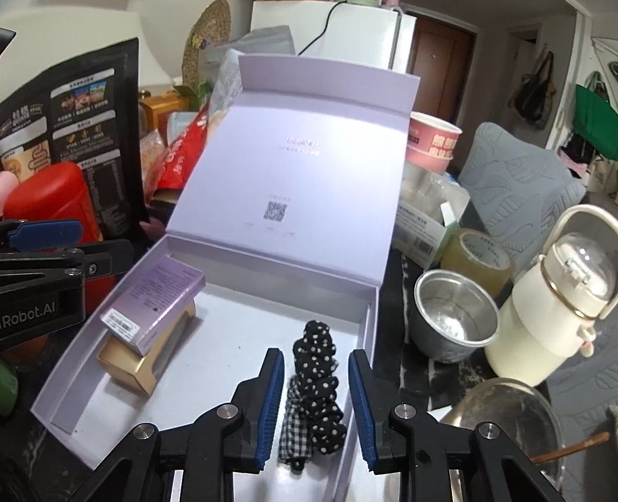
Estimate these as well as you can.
Please tell me the depth of the metal cup seen at (x=453, y=318) as seen from the camera.
[A] 278 millimeters
[B] 133 millimeters
[C] 192 millimeters
[D] 403 millimeters

A

Please tell me the depth of the spot at (x=77, y=223) as seen from the camera.
[A] 145 millimeters
[B] 86 millimeters

A

Please tell me the depth of the gold box seen at (x=134, y=368) as seen from the camera.
[A] 558 millimeters
[B] 166 millimeters
[C] 304 millimeters

B

Please tell me the depth of the purple carton seen at (x=154, y=297) as seen from the camera.
[A] 203 millimeters
[B] 122 millimeters

A

Please tell me the depth of the spot at (x=399, y=356) as seen from the camera.
[A] 352 millimeters
[B] 250 millimeters
[C] 496 millimeters

B

Please tell me the depth of the spot at (x=206, y=54) as seen from the camera.
[A] 910 millimeters
[B] 430 millimeters

B

